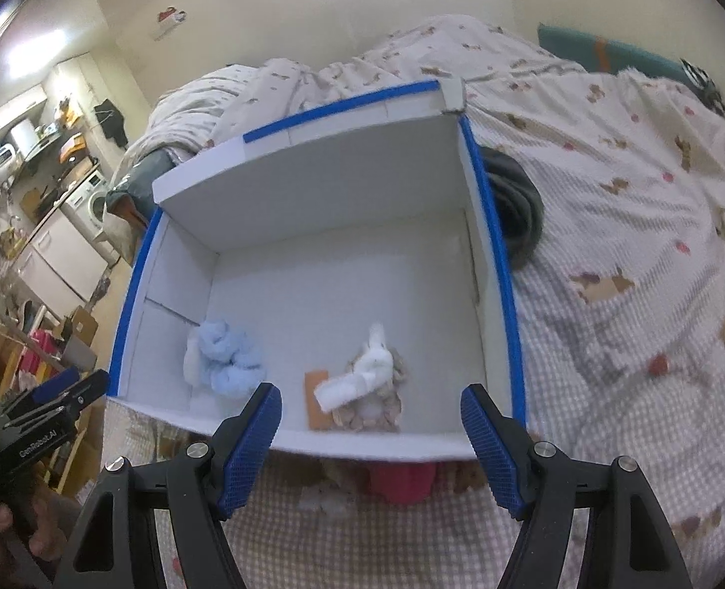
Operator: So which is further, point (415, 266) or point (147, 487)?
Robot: point (415, 266)
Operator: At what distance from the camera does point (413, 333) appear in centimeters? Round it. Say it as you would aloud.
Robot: twenty-seven centimetres
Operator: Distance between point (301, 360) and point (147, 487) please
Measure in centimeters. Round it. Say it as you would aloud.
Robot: twenty-three centimetres
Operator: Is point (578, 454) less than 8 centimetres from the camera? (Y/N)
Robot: N
